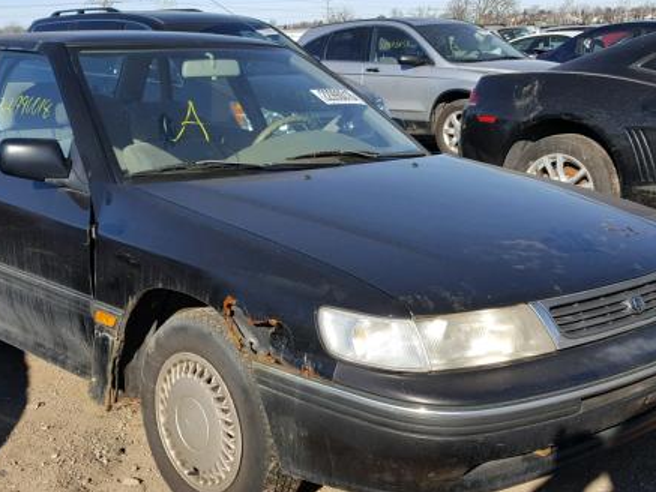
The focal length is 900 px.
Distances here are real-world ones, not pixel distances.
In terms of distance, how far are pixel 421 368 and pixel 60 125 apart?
1854mm

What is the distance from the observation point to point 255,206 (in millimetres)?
3039

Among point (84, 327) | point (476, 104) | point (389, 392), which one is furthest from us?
point (476, 104)

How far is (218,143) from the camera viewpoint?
11.7 ft

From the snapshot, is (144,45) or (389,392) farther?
(144,45)

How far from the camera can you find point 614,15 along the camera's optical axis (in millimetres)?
63295

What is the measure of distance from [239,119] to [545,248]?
1.47m

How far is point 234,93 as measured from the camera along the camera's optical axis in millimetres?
3885

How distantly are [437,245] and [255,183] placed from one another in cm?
80

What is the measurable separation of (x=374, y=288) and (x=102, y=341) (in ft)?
3.89

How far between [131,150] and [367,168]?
0.94 m

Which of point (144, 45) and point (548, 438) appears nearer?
point (548, 438)

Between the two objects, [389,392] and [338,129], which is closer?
[389,392]

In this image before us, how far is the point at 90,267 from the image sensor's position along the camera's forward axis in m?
3.23

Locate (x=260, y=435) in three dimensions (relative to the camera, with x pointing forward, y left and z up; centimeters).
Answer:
(267, 20, -57)

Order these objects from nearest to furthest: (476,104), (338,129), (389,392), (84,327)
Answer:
(389,392), (84,327), (338,129), (476,104)

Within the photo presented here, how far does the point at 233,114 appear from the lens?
3757mm

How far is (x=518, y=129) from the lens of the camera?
258 inches

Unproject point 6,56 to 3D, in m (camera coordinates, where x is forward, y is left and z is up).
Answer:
(3.95, 1.43, 0.85)

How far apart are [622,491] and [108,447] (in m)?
1.94

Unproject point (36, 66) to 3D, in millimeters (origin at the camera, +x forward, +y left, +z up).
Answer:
(3721, 1221, 753)

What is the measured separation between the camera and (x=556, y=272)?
2741 mm

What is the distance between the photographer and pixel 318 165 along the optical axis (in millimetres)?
3617
